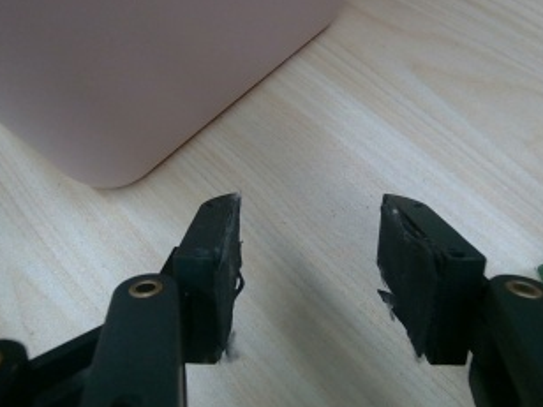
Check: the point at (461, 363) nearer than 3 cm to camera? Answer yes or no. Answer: no
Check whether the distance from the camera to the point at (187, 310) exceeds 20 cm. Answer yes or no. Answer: no
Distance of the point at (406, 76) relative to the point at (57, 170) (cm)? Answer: 15 cm
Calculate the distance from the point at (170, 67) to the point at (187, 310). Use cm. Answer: 8 cm
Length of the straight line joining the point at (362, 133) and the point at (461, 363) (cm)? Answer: 10 cm
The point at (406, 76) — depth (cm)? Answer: 17 cm
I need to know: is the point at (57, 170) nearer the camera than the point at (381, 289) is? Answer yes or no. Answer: no
